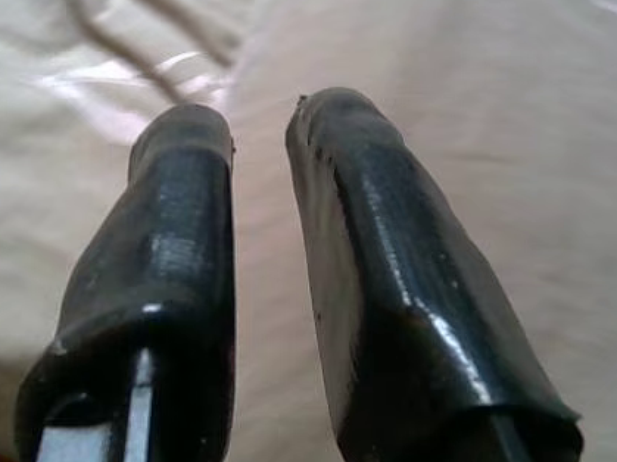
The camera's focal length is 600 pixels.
Distance of the spot at <371, 183> from the lens? (in centimetres)
6.9 centimeters
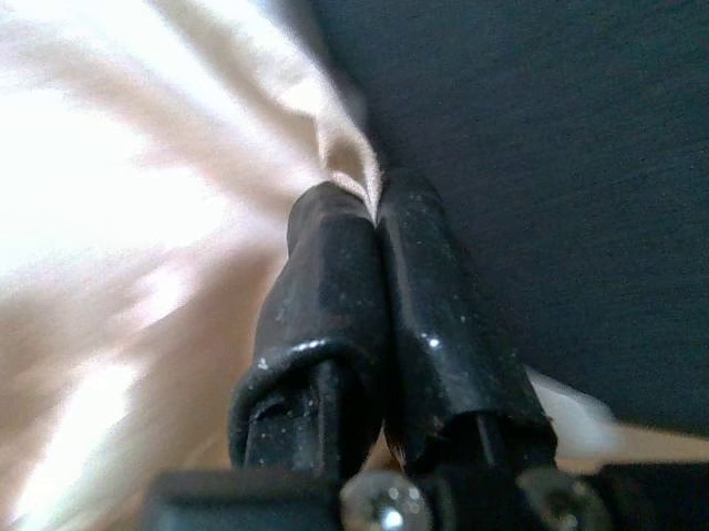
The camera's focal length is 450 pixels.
Distance of the spot at <280, 475> from the lens? (in centimetres)
5.4 centimeters
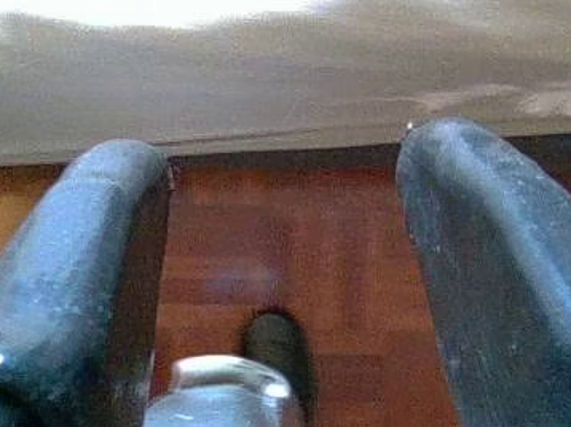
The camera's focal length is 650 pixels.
Distance of the spot at <64, 62> from the lens? (in centimetres)
27.3 centimeters
